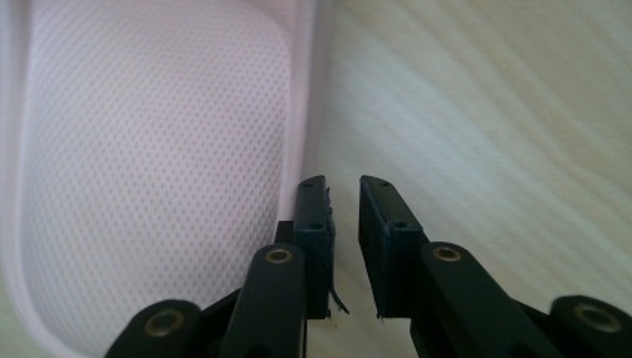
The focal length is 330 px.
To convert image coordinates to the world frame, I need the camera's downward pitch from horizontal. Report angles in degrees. 80 deg
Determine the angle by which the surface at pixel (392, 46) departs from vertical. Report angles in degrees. 90 deg
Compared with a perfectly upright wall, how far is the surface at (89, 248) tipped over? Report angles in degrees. 79 deg
